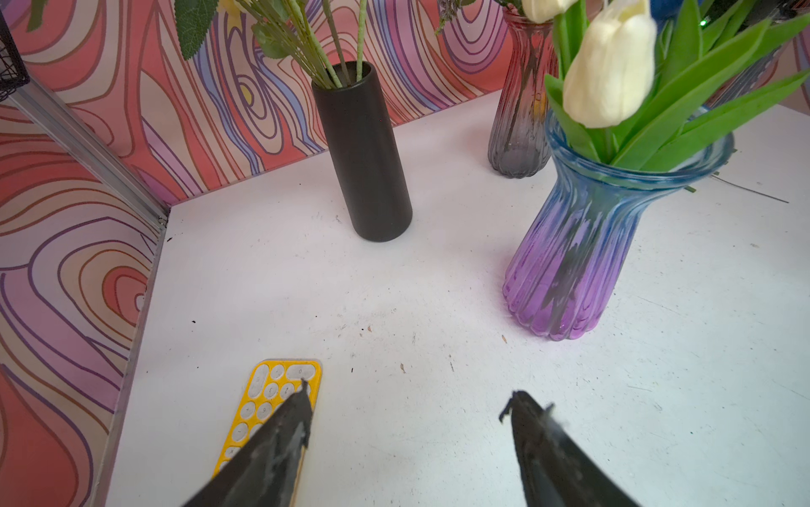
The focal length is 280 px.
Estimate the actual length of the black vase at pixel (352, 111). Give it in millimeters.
Best guess, 201 millimeters.
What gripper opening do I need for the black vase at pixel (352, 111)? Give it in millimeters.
It's about 80 millimeters across.
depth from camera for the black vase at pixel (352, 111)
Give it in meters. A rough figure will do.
It's 0.30 meters away.
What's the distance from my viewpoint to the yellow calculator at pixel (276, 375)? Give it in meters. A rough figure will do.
Around 0.33 meters.
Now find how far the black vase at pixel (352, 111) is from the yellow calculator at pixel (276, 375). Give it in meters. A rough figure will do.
roughly 0.29 meters
